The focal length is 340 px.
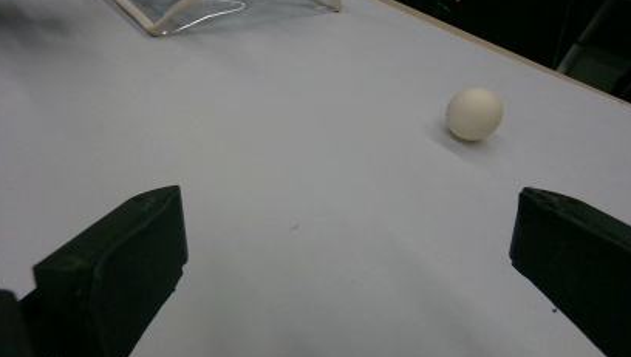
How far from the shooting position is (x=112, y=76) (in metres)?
0.26

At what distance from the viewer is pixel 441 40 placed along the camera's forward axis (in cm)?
40.8

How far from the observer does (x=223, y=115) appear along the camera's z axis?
0.796 feet

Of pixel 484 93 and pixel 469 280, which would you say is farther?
pixel 484 93

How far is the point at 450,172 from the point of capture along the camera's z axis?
23.0 cm

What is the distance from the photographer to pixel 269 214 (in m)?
0.18

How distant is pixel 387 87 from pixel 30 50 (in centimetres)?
29.8

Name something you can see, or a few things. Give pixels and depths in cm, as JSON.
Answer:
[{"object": "ball", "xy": [474, 113], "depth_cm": 24.0}]

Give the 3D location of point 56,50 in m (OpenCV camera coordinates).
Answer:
(-0.213, -0.106, 0.277)

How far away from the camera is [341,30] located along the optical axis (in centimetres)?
39.0

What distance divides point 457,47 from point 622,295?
0.40m

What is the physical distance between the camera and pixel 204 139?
0.724ft

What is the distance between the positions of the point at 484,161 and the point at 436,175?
47 mm

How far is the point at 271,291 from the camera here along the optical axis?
152 millimetres

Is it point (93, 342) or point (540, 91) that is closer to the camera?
point (93, 342)

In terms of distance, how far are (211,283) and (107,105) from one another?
16.1 cm

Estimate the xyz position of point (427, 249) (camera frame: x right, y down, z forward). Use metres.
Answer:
(0.060, 0.038, 0.180)

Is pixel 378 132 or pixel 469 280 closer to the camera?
pixel 469 280
